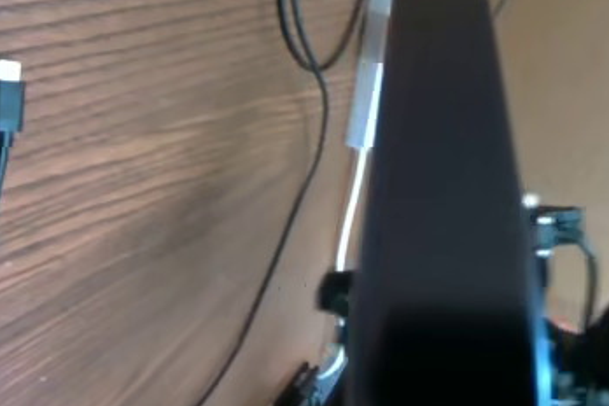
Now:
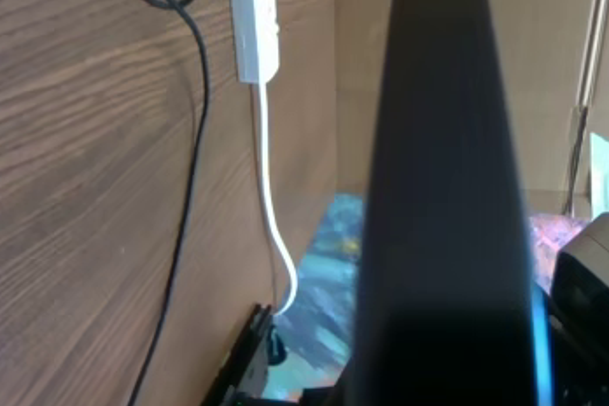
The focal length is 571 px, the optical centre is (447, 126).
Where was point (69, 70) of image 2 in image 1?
[231, 110]
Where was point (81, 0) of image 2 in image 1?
[255, 53]
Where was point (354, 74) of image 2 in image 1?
hidden
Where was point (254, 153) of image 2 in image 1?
[340, 213]
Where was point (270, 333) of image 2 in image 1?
[311, 395]
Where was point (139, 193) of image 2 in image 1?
[248, 229]
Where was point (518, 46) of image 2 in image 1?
[600, 161]
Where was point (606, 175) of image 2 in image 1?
out of view
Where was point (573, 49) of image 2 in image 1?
out of view
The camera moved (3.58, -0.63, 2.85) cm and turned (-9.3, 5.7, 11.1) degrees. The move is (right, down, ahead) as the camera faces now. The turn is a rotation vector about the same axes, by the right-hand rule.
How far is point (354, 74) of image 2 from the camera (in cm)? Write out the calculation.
Match in image 1: hidden, so can't triangulate
Estimated depth ≈ 99.4 cm
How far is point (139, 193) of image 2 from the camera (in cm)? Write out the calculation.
Match in image 1: (248, 229)
Lens distortion: small
Without the rotation = (248, 229) rotated by (9.3, -5.7, -11.1) degrees = (203, 180)
Parallax in x = 203 - 139 = 64 px
Pixels from centre = 203 - 447 = -244 px
Depth = (focal length * move right - pixels from centre * move ahead) / parallax = (571 * 3.58 - (-244) * 2.85) / 64 = (2044.18 - (-695.4)) / 64 = 2739.58 / 64 = 42.8 cm
